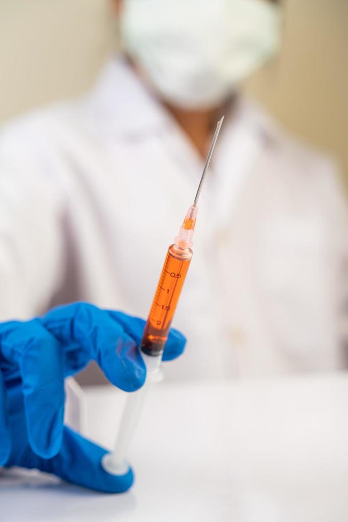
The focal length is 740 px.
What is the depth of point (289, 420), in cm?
36.6
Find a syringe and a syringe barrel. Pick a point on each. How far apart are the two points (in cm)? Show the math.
Syringe: at (158, 324), depth: about 28.5 cm
Syringe barrel: at (166, 299), depth: about 28.5 cm
Difference across the image: about 1.0 cm
Depth difference = 28.5 - 28.5 = 0.0 cm
Straight-line distance = sqrt(difference across the image^2 + depth difference^2) = sqrt(1.0^2 + 0.0^2) = 1.0 cm
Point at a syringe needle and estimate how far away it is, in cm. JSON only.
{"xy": [209, 157], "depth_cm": 26.6}
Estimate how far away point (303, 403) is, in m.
0.386
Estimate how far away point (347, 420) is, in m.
0.368
